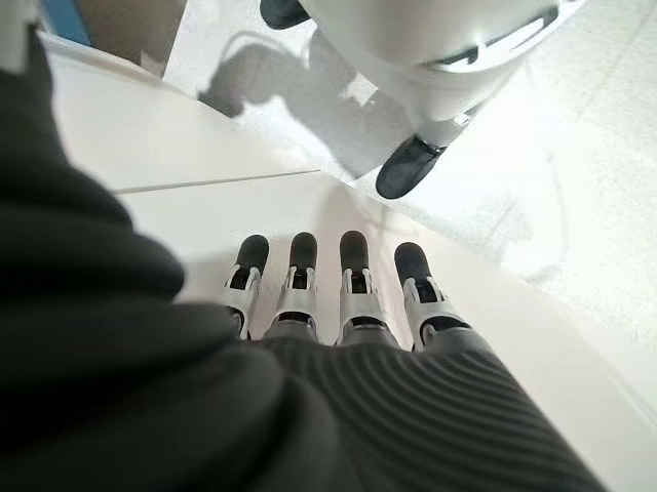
How far is the floor at (575, 154) from me, looking through this camera? Measure in centimetres.

~47.8 centimeters

The spot at pixel (229, 43) — depth? Measure in centimetres.

~55.9 centimeters

Which object lies further away from the lens, the spot at pixel (234, 62) or the spot at pixel (602, 110)?

the spot at pixel (234, 62)

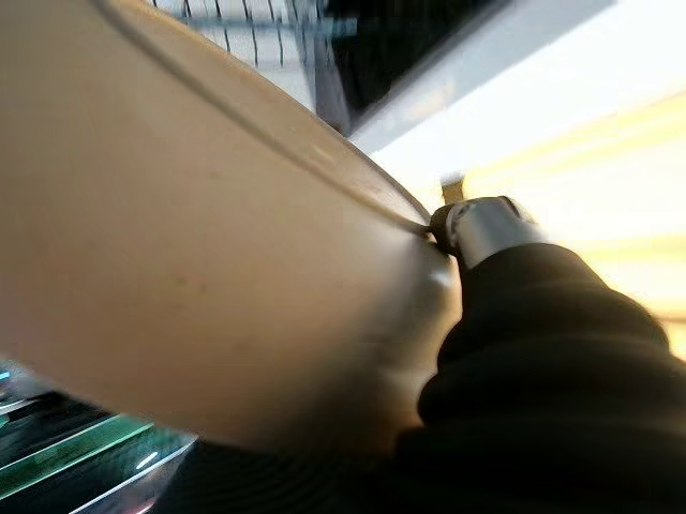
How far is the spot at pixel (473, 24) from me, looking through this camera? Measure in centimetres.

~27.9 centimeters

The spot at pixel (460, 65) — depth? Measure in centimetres.

~29.6 centimeters

Which object lies further away from the lens, the spot at pixel (446, 49) or the spot at pixel (362, 93)?

the spot at pixel (362, 93)

